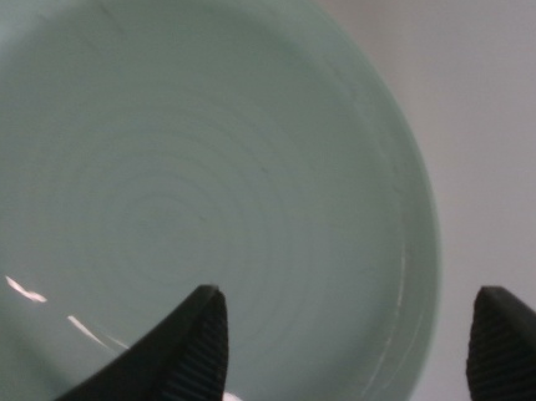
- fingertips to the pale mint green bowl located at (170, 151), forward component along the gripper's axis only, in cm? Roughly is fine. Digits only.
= 7
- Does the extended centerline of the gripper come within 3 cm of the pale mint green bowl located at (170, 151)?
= No
